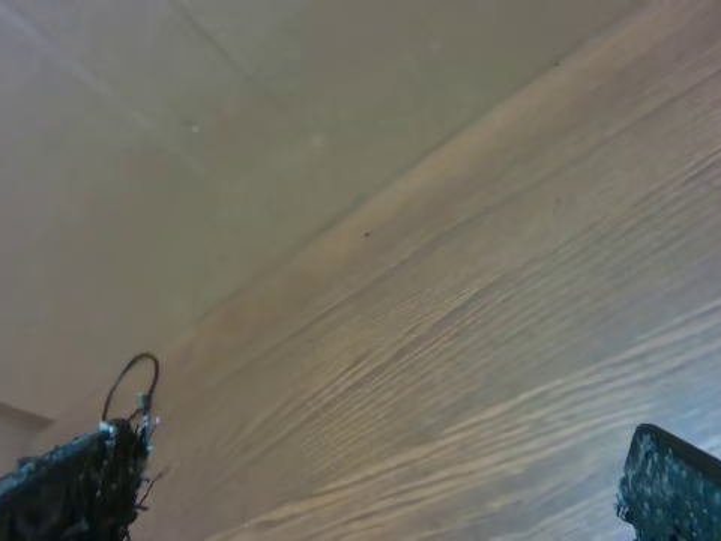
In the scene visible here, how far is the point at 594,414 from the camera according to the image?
13.13 inches

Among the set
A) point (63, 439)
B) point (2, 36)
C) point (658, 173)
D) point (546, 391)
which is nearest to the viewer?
point (546, 391)

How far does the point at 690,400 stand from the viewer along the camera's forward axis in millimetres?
298

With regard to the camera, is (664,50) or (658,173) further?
(664,50)

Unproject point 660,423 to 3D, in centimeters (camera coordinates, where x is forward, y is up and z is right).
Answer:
(30.3, -9.9, 19.5)

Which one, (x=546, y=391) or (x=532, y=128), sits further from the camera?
(x=532, y=128)

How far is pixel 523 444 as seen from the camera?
0.36 m

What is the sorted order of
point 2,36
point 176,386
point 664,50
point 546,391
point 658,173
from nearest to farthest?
point 546,391 → point 658,173 → point 664,50 → point 2,36 → point 176,386

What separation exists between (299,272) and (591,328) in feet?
1.42

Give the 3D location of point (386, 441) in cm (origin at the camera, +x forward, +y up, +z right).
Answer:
(44.4, -15.5, 2.5)

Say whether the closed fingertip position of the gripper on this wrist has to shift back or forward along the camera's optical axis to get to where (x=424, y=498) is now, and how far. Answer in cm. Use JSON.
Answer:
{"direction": "forward", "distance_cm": 29.3}

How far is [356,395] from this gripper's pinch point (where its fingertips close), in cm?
41.6

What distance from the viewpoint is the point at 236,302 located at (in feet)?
2.58

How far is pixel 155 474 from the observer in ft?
2.19

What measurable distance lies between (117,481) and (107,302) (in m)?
0.81

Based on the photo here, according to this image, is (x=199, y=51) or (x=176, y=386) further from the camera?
(x=176, y=386)

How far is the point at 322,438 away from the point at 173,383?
0.37m

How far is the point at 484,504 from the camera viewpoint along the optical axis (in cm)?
35.2

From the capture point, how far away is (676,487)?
0.07 meters

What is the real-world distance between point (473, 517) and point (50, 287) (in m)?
0.73

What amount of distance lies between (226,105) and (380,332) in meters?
0.33

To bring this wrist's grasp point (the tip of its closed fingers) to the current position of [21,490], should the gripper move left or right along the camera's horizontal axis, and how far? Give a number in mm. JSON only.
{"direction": "left", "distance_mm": 52}

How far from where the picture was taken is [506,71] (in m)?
0.58

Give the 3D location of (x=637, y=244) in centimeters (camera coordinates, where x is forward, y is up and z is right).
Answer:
(37.9, 2.1, 22.5)

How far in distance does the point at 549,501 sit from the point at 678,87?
387 mm

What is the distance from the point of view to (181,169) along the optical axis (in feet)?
2.15

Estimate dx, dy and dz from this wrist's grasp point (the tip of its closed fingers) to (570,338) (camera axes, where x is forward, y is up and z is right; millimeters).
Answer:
(281, -20, 160)
